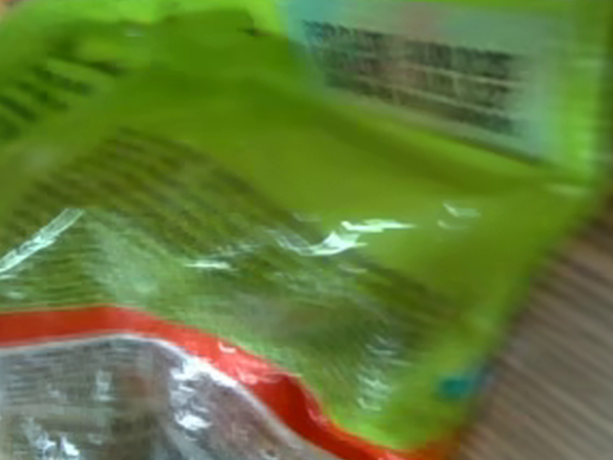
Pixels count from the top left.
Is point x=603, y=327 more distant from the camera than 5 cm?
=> Yes
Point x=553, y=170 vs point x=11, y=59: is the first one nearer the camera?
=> Yes
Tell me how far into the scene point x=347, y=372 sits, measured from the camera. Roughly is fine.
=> 10 cm
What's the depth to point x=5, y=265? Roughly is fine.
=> 11 cm
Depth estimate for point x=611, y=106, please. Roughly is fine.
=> 8 cm
